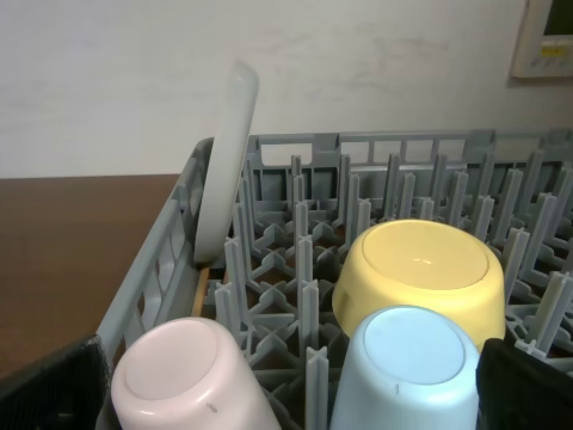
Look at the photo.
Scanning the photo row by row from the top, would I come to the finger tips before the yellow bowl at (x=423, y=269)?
no
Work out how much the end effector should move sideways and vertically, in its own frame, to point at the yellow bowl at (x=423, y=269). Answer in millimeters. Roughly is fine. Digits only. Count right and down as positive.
[83, 62]
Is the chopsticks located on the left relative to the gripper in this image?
yes
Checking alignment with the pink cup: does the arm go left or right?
left
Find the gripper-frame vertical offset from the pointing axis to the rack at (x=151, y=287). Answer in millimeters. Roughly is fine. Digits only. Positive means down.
78
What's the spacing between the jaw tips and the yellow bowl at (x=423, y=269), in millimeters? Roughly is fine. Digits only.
171
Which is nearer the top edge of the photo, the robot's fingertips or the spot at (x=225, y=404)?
the robot's fingertips
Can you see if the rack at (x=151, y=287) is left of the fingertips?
yes
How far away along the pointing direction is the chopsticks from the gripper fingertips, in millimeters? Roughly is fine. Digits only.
212
